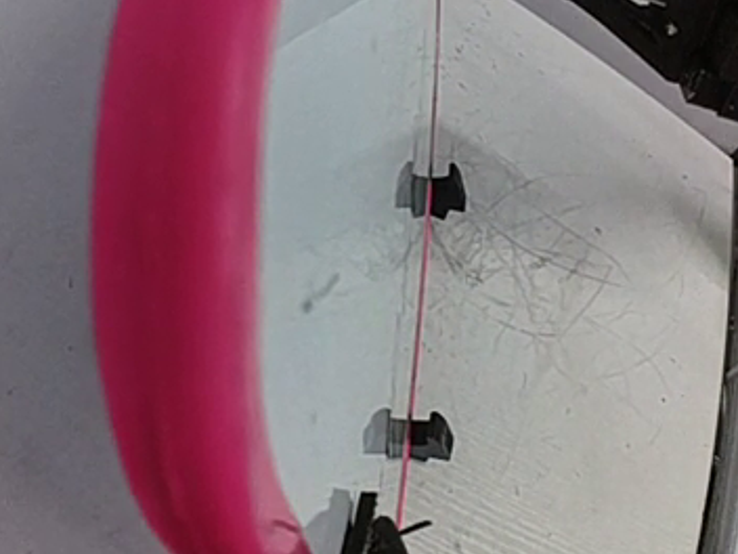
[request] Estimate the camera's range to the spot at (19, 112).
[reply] I'd say 354 mm.
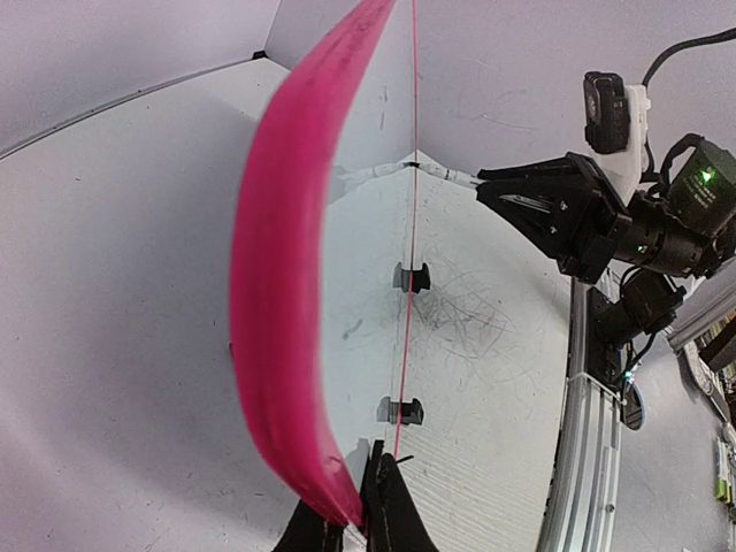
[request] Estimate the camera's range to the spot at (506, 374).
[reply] I'd say 417 mm.
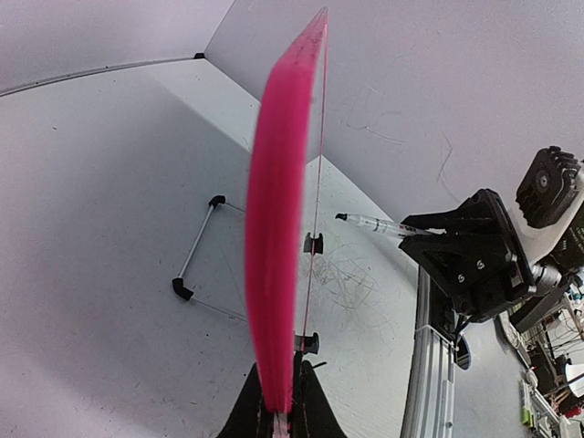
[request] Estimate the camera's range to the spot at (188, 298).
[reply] I'd say 292 mm.
